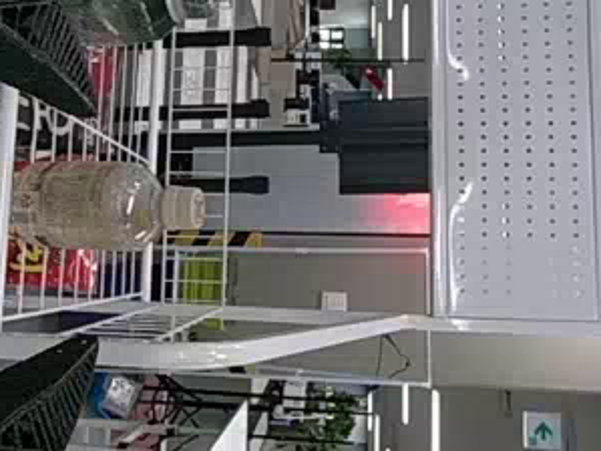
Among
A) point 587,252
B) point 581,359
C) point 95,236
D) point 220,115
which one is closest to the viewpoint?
point 95,236

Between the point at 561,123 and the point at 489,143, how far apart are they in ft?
0.28

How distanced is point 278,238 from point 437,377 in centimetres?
100.0

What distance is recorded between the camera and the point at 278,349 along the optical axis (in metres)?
0.32

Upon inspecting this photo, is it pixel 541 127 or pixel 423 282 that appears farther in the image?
pixel 423 282

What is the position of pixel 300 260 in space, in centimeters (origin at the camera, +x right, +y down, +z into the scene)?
(-0.5, 17.4, 218.3)

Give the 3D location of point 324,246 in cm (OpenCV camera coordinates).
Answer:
(11.6, 10.5, 221.2)

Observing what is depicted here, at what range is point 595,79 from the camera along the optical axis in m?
0.52

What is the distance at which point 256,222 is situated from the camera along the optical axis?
7.356 ft

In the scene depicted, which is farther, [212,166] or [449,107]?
[212,166]

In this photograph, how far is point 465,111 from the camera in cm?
52.0

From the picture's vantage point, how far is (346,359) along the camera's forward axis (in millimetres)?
2116

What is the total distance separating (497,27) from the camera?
0.53 meters

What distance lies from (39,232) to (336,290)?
1923 millimetres

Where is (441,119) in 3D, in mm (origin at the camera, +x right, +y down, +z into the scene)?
(163, -123, 520)

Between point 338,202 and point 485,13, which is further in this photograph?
point 338,202

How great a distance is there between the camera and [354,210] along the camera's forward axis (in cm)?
221.6

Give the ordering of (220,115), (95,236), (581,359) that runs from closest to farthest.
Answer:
(95,236) → (220,115) → (581,359)

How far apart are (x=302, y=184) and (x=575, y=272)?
178.1 centimetres

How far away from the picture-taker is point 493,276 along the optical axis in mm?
505

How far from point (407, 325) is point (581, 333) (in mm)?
191

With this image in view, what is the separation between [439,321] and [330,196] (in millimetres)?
1742

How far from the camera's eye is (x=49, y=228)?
0.29m
